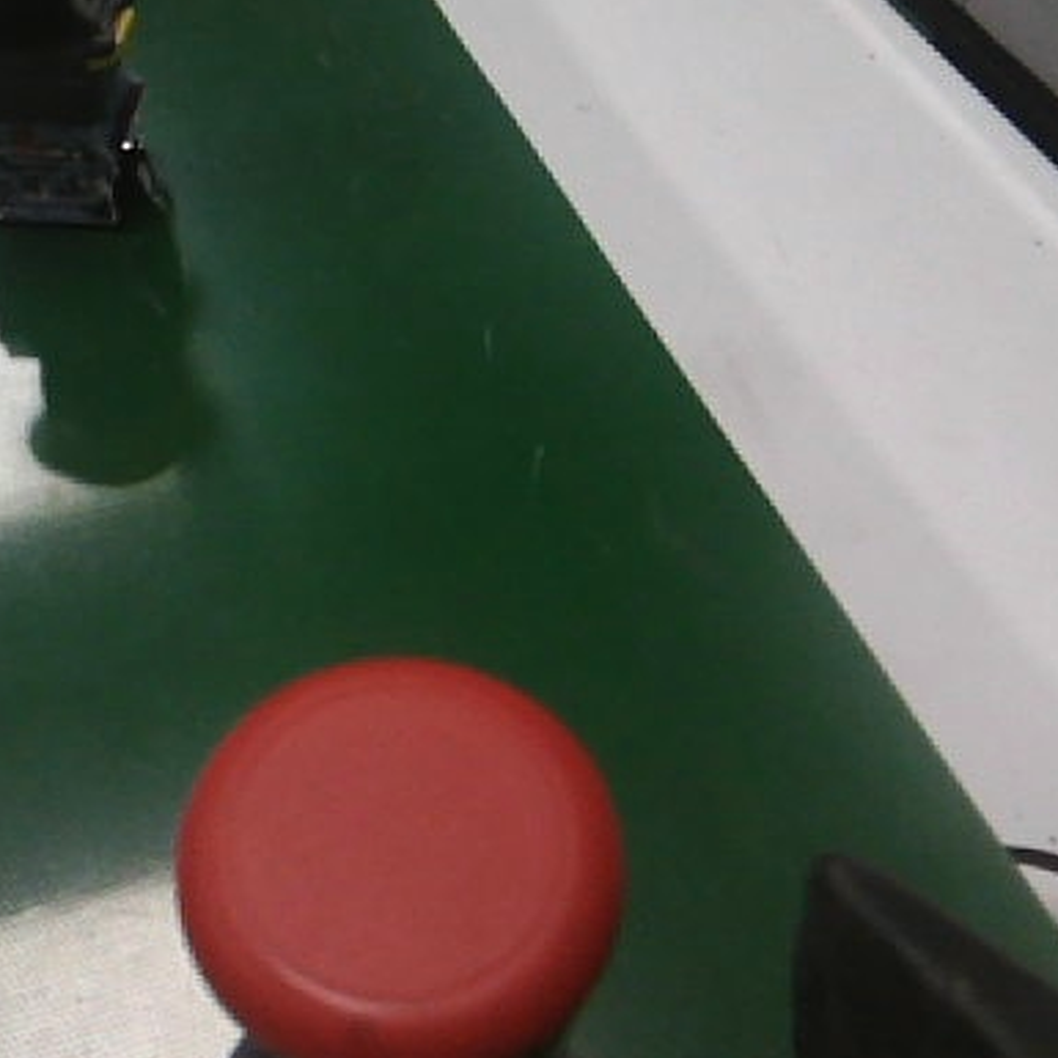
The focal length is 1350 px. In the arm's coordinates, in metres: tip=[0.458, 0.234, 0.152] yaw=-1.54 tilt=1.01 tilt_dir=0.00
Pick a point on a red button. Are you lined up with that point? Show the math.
Red button: at (405, 872)
Where the gripper would land if lowered vertically: (395, 977)
Offset right in the image ≈ 0.000 m
Offset up in the image ≈ 0.008 m
Image right, in the arm's axes = (cos(yaw), sin(yaw)) = (cos(-1.54), sin(-1.54)) = (0.031, -1.000)
Image up, in the arm's axes = (-sin(yaw), cos(yaw)) = (1.000, 0.031)
Move = offset right × image right + offset up × image up = 0.000 × (0.031, -1.000) + 0.008 × (1.000, 0.031) = (0.008, 0.000) m
New position = tip + move = (0.458, 0.234) + (0.008, 0.000) = (0.466, 0.234) m
Length of the move = √(0.008² + 0.000²) = 0.008 m
Lined up (within 0.02 m)? 0.008 < 0.02, so yes
